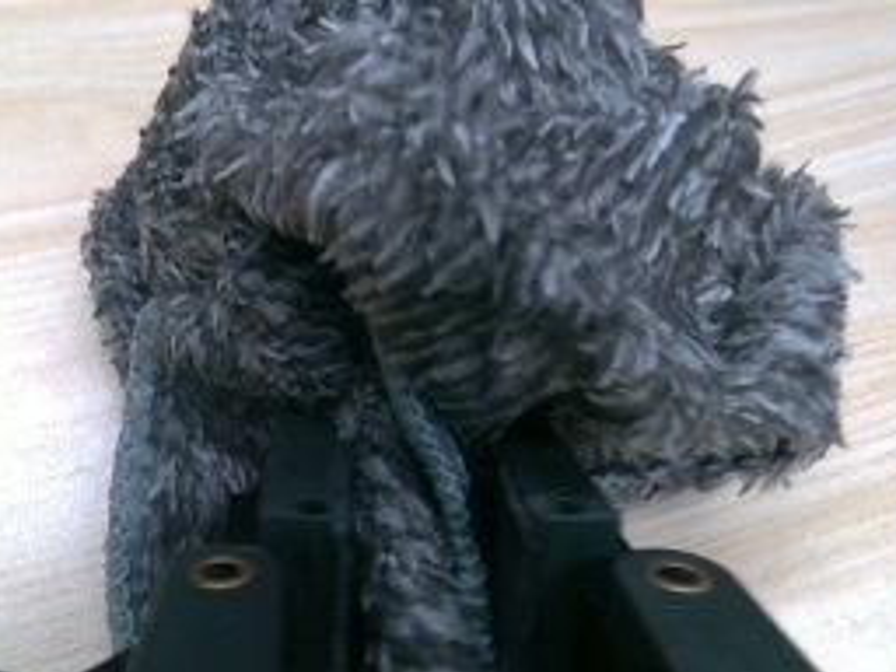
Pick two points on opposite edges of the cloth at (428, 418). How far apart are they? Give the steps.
Actual size: about 8.8 cm
Opposite edges: (127, 418), (834, 418)
Size in pixels = 834 - 127 = 707 px
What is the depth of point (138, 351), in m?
0.103
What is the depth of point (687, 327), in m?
0.087
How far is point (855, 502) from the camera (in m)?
0.131
